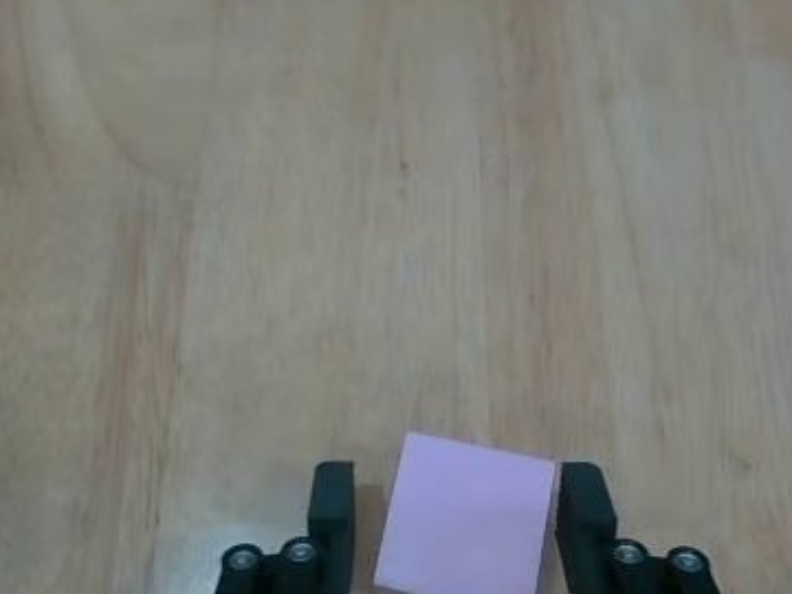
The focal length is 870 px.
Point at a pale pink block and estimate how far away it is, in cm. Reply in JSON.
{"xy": [467, 522], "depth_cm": 16.4}
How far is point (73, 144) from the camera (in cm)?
24.0
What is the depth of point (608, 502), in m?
0.162
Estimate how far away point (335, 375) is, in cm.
20.9
